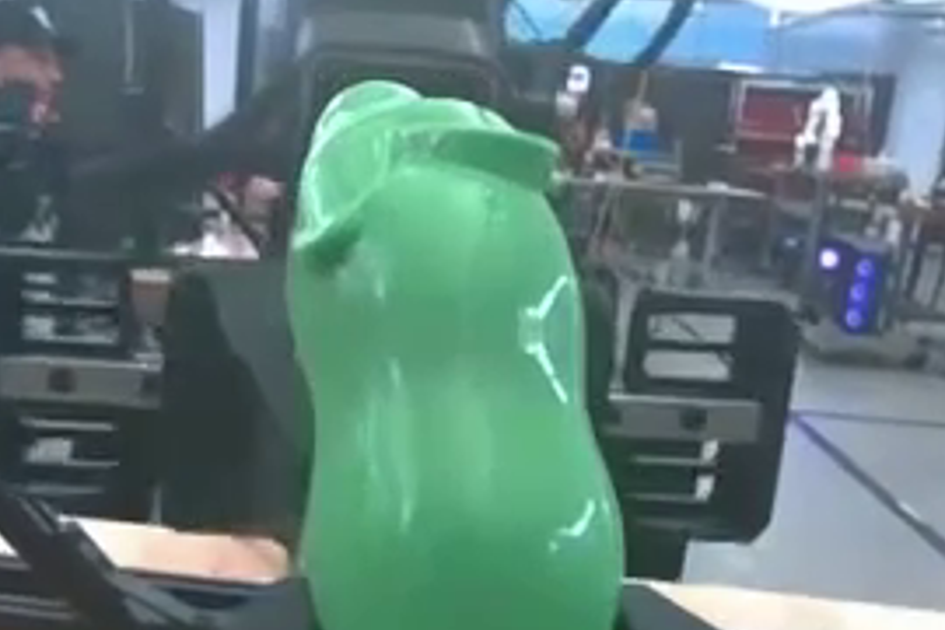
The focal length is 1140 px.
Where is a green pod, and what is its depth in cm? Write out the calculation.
Location: (463, 530)
Edge pixels: (313, 598), (620, 583)
Size in the image = sqrt((620 - 313)**2 + (598 - 583)**2) = 307 px
Real size ~ 2.5 cm
Depth = focal length * real size / size in the image = 1140 * 2.5 / 307 = 9.3 cm
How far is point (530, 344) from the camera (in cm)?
9.5
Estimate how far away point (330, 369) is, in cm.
10.2
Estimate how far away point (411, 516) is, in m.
0.09
